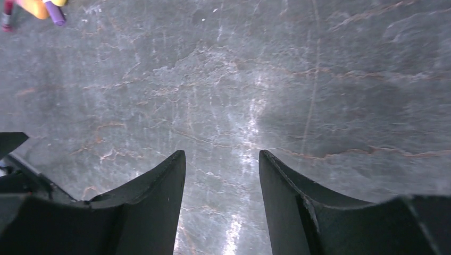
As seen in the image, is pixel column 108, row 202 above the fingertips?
no
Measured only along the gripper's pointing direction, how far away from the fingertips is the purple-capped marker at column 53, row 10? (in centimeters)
22.2 cm
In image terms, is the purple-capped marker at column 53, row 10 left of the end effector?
yes
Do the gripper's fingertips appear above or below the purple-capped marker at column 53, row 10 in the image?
below
